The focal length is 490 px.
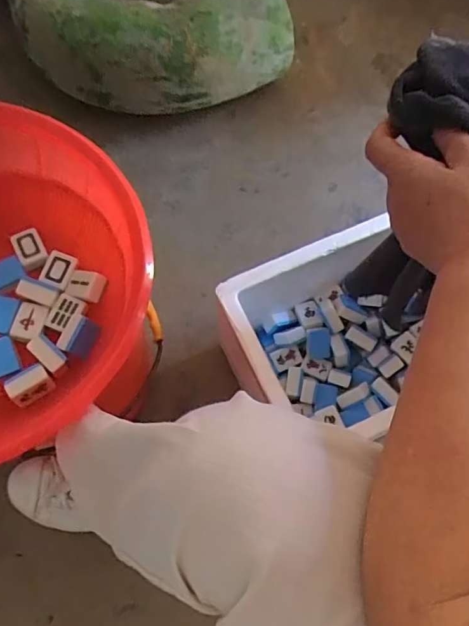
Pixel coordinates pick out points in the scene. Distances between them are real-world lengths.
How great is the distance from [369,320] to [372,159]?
0.34 meters

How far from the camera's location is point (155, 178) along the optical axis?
33.76 inches

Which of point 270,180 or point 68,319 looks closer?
point 68,319

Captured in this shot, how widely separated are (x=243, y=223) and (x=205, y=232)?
0.07 metres

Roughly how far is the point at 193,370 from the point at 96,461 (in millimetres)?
378

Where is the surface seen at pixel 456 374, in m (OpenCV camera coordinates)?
(0.117, 0.032, 0.255)

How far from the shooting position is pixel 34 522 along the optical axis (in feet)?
2.17

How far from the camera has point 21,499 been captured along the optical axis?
0.64 m

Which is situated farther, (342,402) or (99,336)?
(342,402)

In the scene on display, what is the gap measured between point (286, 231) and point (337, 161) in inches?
7.20

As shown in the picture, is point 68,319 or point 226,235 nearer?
point 68,319

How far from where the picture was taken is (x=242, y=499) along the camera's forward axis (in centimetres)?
24.6

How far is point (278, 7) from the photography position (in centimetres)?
80.5

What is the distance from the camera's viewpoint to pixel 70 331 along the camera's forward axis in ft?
1.65

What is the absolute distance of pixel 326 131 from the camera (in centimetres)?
94.6

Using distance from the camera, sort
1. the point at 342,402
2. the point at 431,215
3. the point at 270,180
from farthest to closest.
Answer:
1. the point at 270,180
2. the point at 342,402
3. the point at 431,215

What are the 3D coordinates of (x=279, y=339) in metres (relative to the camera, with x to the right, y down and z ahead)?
(0.062, 0.036, 0.671)

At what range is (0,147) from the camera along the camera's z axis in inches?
20.29

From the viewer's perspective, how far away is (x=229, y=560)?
244 millimetres

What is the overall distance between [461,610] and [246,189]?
771 millimetres

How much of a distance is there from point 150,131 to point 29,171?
40.7cm

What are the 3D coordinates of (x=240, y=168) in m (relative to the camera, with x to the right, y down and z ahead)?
(0.012, -0.256, 0.882)

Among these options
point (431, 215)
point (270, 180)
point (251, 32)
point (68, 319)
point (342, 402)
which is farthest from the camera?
point (270, 180)
